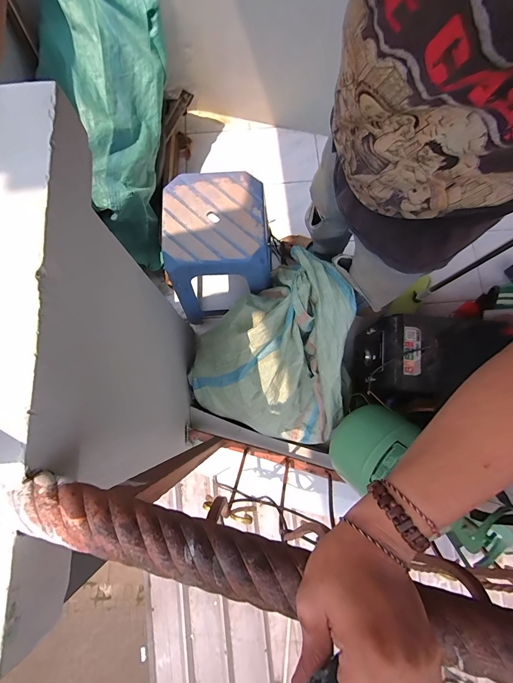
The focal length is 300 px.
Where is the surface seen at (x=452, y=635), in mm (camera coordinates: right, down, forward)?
(142, 214, 219)

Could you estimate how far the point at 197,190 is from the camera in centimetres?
83.9

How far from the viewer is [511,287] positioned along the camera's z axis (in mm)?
1072

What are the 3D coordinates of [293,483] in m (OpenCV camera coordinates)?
(0.127, 0.486, 1.034)

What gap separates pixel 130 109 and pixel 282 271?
30.43 inches

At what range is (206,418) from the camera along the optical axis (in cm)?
105.0

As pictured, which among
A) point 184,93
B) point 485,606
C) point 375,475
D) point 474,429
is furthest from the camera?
point 184,93

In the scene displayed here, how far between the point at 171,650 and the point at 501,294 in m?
2.802

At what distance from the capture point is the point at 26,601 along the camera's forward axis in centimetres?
25.5

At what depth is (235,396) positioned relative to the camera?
896mm

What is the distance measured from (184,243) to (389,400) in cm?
82.3

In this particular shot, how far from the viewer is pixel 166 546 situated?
0.771ft

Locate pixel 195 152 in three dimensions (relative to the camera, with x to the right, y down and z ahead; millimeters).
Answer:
(-280, -862, 1380)

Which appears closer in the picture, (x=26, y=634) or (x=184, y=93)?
(x=26, y=634)

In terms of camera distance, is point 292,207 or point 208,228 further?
point 292,207

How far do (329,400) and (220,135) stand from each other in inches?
51.38

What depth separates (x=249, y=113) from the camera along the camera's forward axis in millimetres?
1413

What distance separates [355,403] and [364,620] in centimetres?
88.1

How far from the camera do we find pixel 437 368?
0.843 meters

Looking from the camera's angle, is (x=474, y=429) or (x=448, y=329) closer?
(x=474, y=429)

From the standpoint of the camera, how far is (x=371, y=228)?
0.516 metres

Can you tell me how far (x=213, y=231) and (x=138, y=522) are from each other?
725 mm

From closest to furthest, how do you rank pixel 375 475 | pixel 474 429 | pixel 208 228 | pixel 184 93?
pixel 474 429 → pixel 375 475 → pixel 208 228 → pixel 184 93
